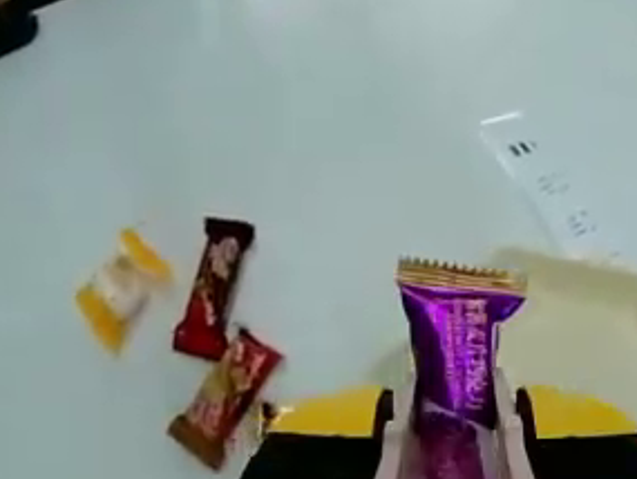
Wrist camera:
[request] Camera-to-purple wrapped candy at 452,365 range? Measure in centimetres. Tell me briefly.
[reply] It's about 12.5 cm away.
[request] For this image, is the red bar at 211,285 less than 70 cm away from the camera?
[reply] yes
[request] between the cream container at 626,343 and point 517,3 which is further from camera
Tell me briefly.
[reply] Point 517,3, by depth.
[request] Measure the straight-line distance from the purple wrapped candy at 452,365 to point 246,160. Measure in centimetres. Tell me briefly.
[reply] It's about 28.2 cm.
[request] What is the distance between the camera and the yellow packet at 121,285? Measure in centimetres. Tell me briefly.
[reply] I'd say 29.6 cm.
